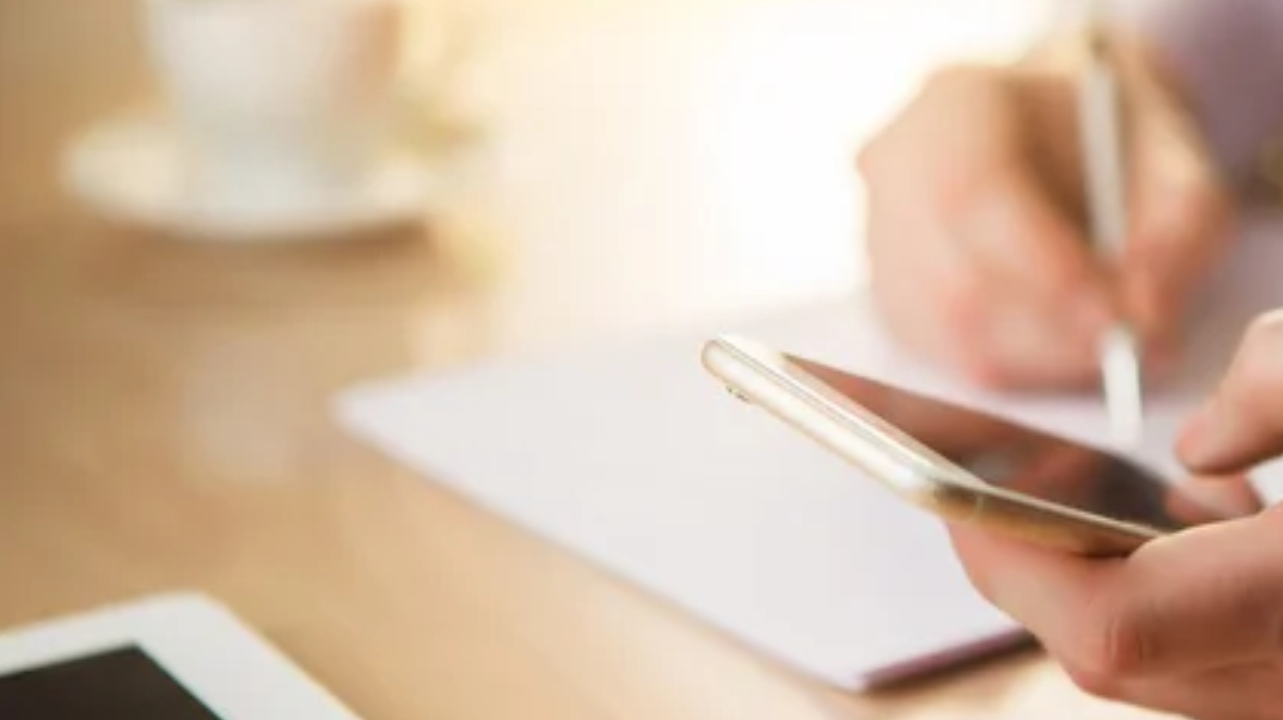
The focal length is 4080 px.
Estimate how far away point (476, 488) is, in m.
1.052
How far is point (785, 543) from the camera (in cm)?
101.8
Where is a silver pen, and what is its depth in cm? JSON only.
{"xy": [1109, 228], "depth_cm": 118.1}
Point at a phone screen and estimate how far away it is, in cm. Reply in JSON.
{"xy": [1021, 454], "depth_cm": 91.6}
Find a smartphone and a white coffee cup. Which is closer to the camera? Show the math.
Smartphone: pixel (959, 454), depth ≈ 89.3 cm
White coffee cup: pixel (283, 65), depth ≈ 125.0 cm
Comparison: 89.3 < 125.0
Closer to the camera: smartphone
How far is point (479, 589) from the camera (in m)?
1.002
